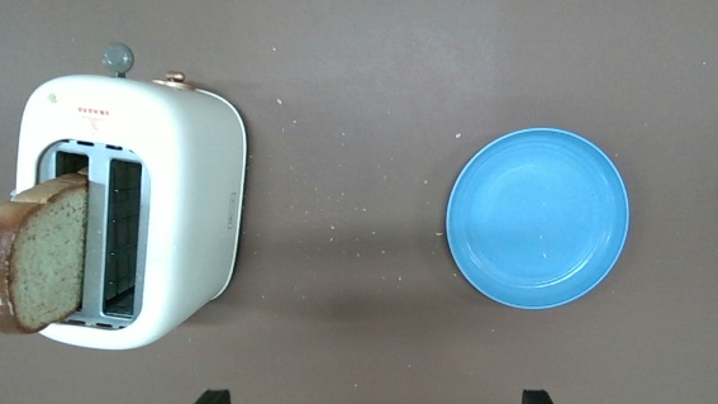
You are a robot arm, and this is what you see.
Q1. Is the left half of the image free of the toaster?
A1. no

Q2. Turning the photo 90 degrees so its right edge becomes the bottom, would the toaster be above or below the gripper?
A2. above

